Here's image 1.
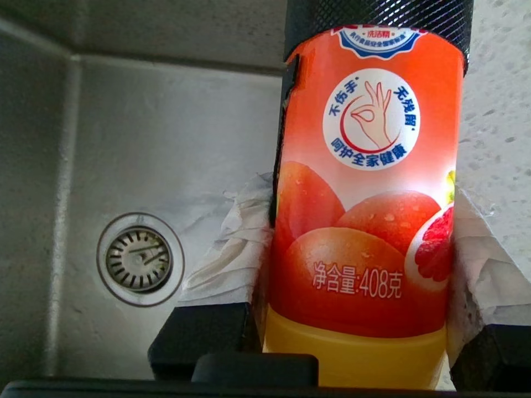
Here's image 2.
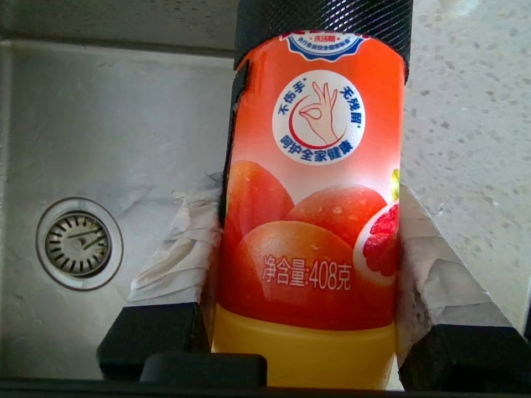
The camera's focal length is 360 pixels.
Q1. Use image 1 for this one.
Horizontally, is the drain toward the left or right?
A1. Left.

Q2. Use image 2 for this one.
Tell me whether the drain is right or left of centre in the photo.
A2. Left.

